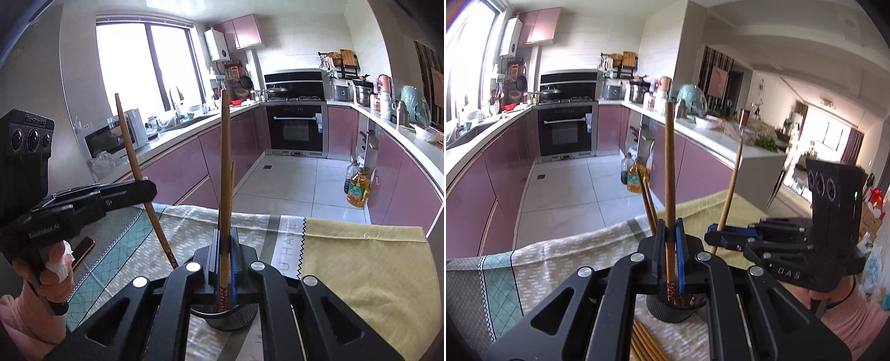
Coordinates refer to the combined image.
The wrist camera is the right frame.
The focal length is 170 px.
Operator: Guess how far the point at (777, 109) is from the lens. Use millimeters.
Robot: 4585 mm.
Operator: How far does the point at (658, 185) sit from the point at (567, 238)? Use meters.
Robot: About 1.251 m.
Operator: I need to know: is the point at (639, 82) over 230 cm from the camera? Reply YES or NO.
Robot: NO.
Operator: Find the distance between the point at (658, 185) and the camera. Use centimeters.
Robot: It's about 153.5 cm away.
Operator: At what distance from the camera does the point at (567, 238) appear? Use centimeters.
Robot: The point at (567, 238) sits about 29.1 cm away.
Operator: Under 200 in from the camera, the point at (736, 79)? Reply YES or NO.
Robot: YES.
